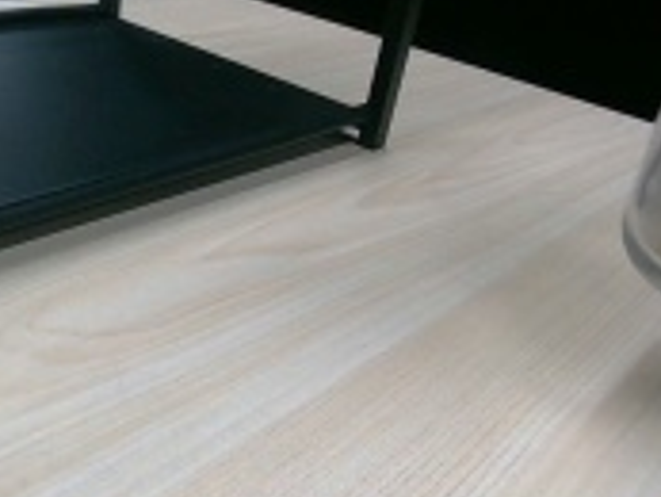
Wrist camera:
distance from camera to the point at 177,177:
29.5 centimeters
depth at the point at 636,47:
102.8 centimeters
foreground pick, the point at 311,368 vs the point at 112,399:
The point at 112,399
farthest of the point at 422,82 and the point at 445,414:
The point at 422,82
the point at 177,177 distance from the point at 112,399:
12.0 centimeters
